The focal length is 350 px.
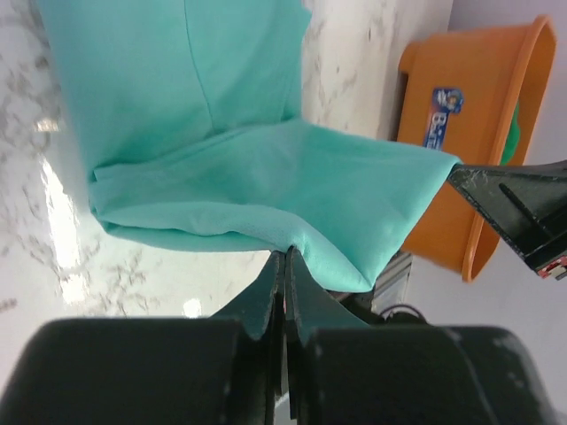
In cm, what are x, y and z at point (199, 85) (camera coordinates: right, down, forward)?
(-7.0, -10.2, 27.3)

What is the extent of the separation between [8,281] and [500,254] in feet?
2.579

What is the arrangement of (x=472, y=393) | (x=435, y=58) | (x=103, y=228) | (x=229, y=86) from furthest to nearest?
(x=435, y=58)
(x=229, y=86)
(x=103, y=228)
(x=472, y=393)

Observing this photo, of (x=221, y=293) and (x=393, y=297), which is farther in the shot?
(x=393, y=297)

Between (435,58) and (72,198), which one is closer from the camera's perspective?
(72,198)

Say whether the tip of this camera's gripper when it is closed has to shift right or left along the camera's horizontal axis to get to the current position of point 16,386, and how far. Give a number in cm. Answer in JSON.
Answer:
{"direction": "left", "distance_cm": 2.2}

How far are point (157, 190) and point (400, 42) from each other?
1.413 feet

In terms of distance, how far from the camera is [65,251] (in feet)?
0.767

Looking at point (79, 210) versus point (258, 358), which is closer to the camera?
point (258, 358)

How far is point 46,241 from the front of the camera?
223 mm

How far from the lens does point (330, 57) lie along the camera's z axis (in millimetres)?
392

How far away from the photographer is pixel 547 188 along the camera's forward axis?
9.31 inches

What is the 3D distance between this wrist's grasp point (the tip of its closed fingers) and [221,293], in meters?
0.234

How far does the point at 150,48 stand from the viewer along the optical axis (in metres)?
0.235

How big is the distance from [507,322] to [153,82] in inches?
31.70

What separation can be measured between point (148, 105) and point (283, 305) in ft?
0.689

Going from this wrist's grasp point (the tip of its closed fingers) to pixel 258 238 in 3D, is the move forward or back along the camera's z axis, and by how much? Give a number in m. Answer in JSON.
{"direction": "forward", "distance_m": 0.026}

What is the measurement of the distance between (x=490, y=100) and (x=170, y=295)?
440mm

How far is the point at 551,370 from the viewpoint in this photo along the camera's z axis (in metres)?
0.686

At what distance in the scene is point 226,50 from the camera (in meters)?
0.280

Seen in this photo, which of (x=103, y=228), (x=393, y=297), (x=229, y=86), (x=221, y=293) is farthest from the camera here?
(x=393, y=297)

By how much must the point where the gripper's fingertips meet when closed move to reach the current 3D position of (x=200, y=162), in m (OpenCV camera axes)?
(-0.069, -0.060, 0.130)

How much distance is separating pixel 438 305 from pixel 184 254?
2.301 feet

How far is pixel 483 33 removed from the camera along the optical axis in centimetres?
45.3

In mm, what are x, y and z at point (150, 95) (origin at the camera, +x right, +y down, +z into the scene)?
(-98, -84, 245)

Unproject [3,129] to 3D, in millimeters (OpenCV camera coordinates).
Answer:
(-159, -47, 192)

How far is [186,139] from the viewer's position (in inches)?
10.95
